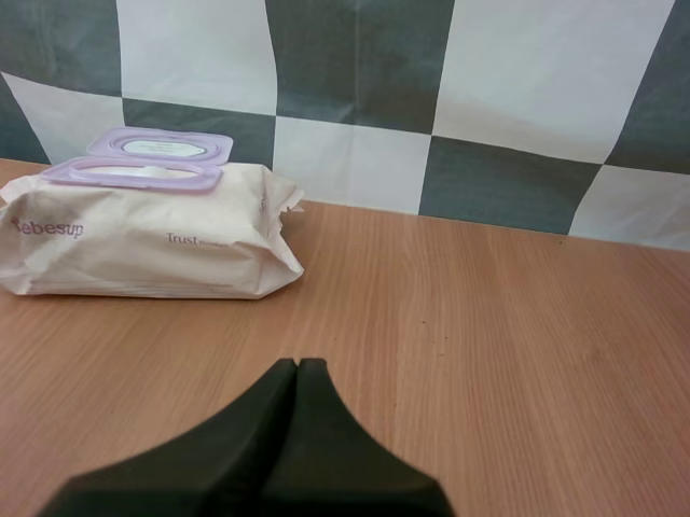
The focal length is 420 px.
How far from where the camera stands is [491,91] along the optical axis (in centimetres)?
35.6

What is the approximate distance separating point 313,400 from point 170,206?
224mm

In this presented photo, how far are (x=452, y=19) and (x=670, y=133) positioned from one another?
208mm

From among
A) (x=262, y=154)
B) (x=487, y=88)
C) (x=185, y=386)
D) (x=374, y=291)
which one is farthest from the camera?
(x=262, y=154)

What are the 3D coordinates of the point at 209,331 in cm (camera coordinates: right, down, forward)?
(-9.3, 4.6, 28.0)

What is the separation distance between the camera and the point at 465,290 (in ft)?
1.12

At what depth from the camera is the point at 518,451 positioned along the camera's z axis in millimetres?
223

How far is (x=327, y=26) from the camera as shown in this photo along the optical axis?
0.35m

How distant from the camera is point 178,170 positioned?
30.1cm

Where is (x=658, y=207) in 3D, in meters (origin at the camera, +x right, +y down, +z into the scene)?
(0.297, -0.053, 0.396)

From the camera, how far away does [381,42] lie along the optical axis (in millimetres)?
351

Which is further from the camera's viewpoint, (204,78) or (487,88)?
(204,78)

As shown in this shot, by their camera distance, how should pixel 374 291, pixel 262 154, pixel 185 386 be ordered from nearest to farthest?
pixel 185 386, pixel 374 291, pixel 262 154

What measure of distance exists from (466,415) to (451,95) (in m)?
0.27

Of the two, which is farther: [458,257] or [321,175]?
[321,175]

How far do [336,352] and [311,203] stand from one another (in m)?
0.21

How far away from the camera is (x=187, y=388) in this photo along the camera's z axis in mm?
242

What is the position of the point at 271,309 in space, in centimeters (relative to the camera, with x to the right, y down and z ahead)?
(-5.5, 3.4, 30.2)

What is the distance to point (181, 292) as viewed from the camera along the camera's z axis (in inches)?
11.37

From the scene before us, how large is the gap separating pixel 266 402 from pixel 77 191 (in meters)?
0.26

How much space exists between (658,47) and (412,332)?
0.29m

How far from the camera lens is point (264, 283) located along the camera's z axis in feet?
0.98

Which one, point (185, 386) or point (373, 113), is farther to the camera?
point (373, 113)
